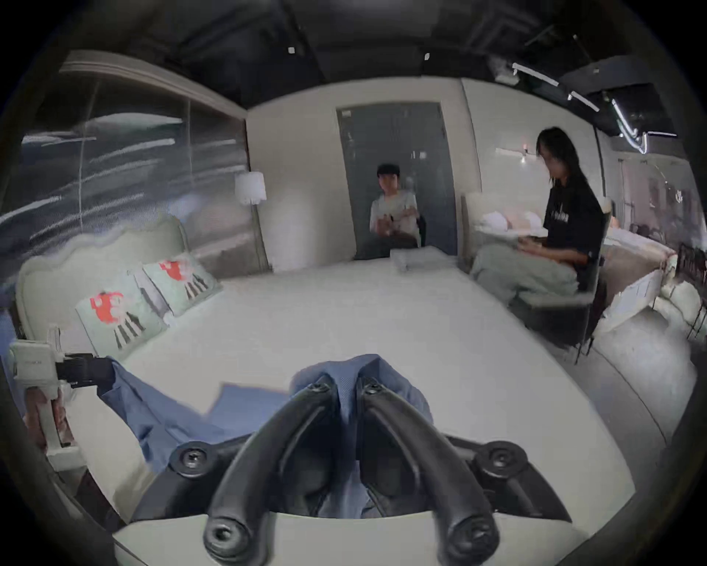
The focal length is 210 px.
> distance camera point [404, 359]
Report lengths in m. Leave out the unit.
0.45
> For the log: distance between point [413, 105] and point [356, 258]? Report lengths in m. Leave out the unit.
2.44
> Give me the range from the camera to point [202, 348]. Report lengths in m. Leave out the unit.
0.57
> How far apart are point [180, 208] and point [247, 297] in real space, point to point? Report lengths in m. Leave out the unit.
1.32
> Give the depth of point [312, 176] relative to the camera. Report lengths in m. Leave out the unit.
2.56
